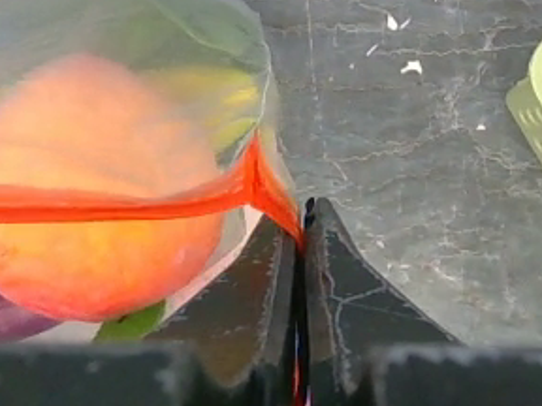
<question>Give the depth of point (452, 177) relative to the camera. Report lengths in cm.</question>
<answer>37</answer>
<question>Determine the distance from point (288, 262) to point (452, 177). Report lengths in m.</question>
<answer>0.27</answer>
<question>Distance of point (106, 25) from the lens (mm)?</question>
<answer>372</answer>
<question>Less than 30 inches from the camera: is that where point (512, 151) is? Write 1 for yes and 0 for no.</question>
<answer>1</answer>
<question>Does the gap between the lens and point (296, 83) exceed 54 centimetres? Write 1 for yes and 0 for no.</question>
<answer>0</answer>
